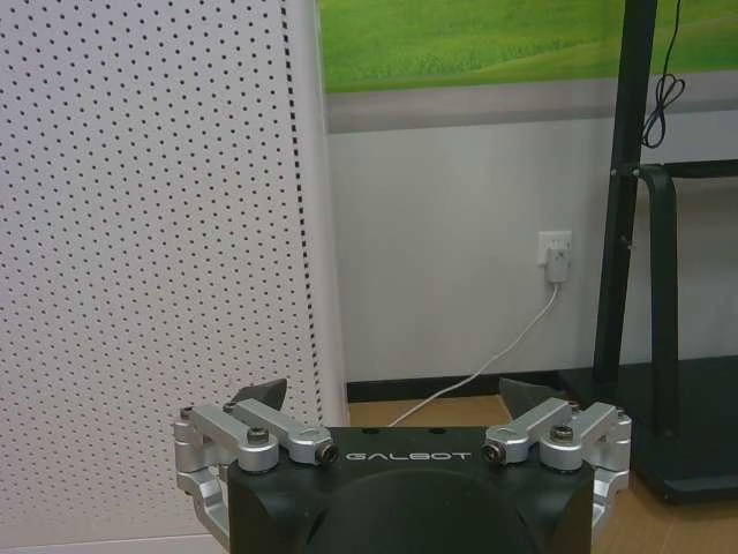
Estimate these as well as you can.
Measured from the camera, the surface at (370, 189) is 105.7 centimeters away.
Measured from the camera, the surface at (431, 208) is 107.2 centimeters away.
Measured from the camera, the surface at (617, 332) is 101.8 centimeters away.
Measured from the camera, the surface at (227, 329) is 59.2 centimeters away.
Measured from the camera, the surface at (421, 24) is 96.3 centimeters away.
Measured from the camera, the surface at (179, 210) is 55.1 centimeters away.
